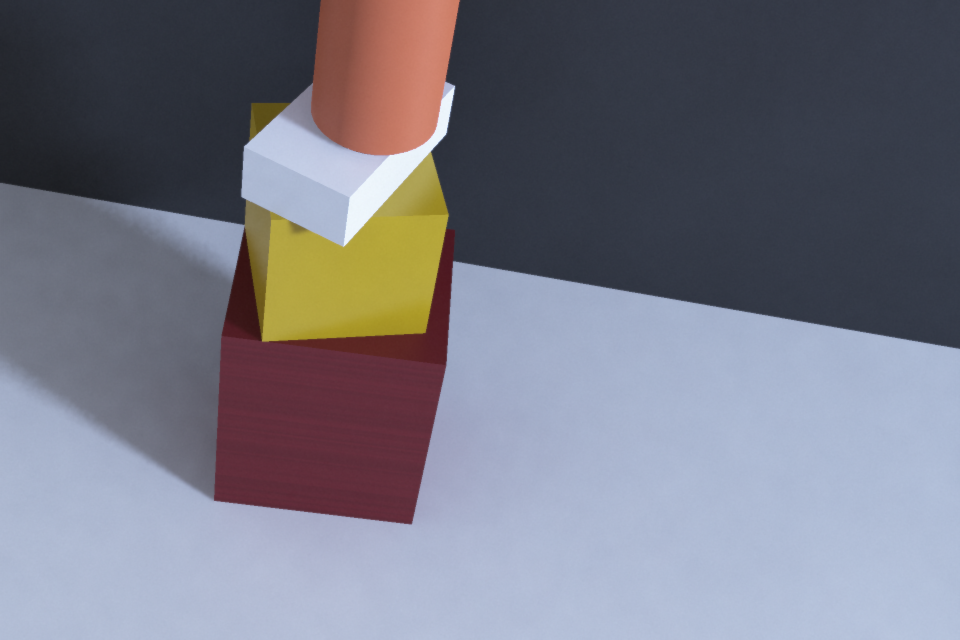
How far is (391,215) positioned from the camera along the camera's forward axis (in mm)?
411

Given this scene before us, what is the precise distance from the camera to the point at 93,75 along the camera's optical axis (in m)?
0.543

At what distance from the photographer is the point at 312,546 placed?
19.38 inches

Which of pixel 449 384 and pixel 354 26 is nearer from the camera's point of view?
pixel 354 26

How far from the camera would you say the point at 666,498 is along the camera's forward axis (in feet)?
1.741

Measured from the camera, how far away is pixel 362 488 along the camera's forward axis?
1.609ft

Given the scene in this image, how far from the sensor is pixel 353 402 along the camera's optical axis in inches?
18.03

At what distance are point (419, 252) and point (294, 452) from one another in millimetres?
94

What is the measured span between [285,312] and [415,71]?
0.091m

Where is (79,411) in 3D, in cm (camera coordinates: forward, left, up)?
(51.5, 14.2, -3.3)

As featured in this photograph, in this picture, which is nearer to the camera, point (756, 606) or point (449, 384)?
point (756, 606)

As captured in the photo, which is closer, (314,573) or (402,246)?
(402,246)

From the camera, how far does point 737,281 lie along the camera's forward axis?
1.943 feet

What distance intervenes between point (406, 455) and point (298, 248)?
95mm

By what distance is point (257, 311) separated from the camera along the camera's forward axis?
446 millimetres

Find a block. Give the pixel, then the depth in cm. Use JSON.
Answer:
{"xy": [328, 411], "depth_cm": 46.2}

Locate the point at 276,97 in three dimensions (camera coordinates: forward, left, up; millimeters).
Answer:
(543, 76, 83)

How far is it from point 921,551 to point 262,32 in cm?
30.6
